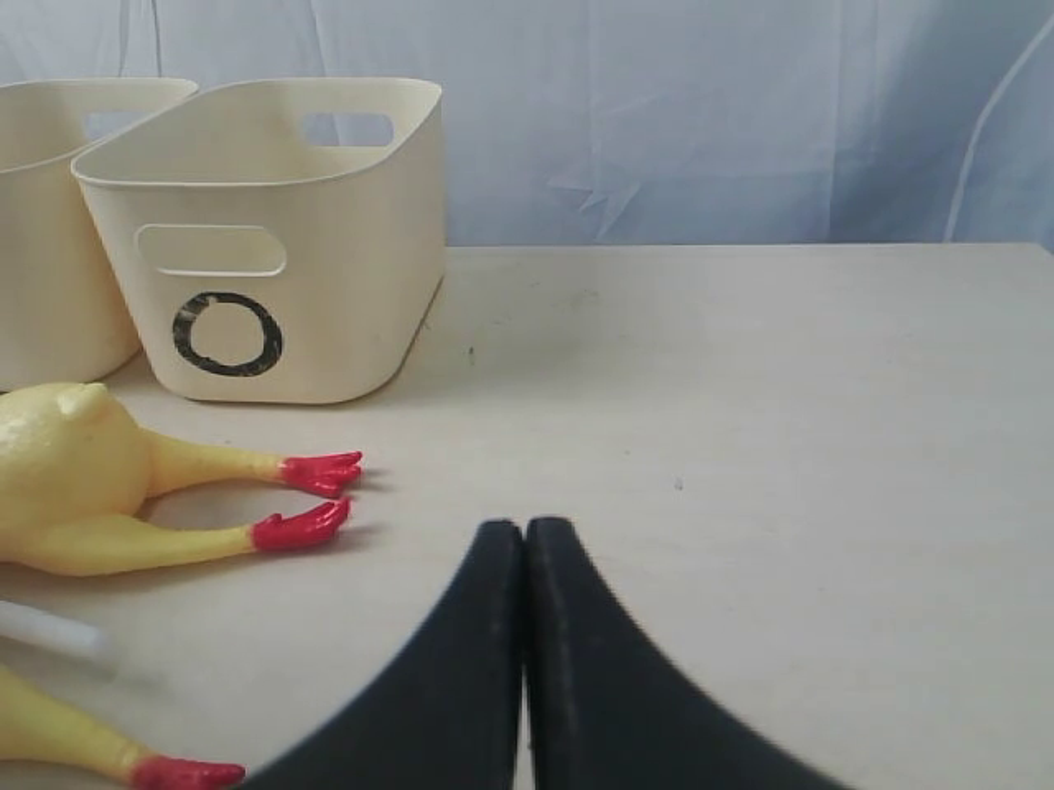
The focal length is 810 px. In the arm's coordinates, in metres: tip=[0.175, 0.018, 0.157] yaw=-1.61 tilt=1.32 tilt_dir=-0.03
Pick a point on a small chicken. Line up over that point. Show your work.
Small chicken: pixel (83, 468)
Going straight down, the gripper lands: below the image
Gap right in the image ≈ -0.198 m
Gap up in the image ≈ 0.192 m
Image right, in the arm's axes = (cos(yaw), sin(yaw)) = (cos(-1.61), sin(-1.61)) = (-0.039, -0.999)
Image up, in the arm's axes = (-sin(yaw), cos(yaw)) = (0.999, -0.039)
Move = gap right * image right + gap up * image up = -0.198 * (-0.039, -0.999) + 0.192 * (0.999, -0.039) = (0.200, 0.190) m
New position = tip + move = (0.175, 0.018) + (0.200, 0.190) = (0.375, 0.208) m
Distance to move = sqrt(0.200^2 + 0.190^2) = 0.276 m
Lined up already (within 0.02 m)? 0.276 >= 0.02, so no
